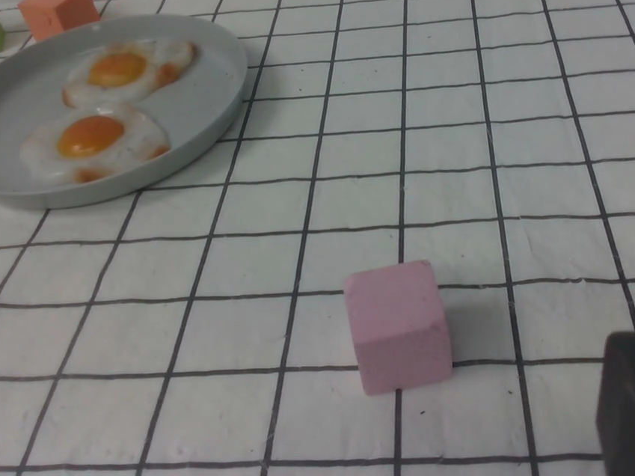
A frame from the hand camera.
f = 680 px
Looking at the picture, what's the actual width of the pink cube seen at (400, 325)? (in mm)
34 millimeters
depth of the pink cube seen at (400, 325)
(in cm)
24.3 centimeters
